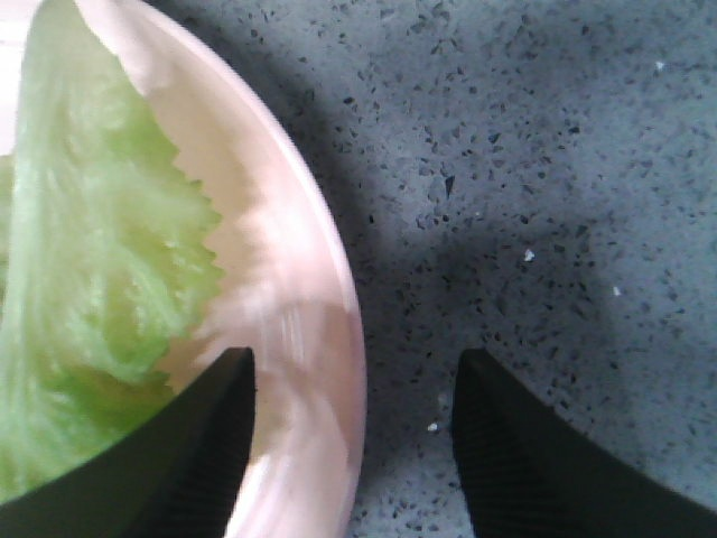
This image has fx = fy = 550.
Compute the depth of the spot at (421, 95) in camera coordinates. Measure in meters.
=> Depth: 0.148 meters.
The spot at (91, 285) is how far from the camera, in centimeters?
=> 12.0 centimeters or so.
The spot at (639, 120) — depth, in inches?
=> I'd say 5.8 inches.
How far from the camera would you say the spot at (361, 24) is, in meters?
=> Approximately 0.147 meters.
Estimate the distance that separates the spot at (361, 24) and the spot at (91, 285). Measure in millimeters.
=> Estimated: 93 millimeters.
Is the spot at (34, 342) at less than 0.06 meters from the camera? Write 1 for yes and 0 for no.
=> 0
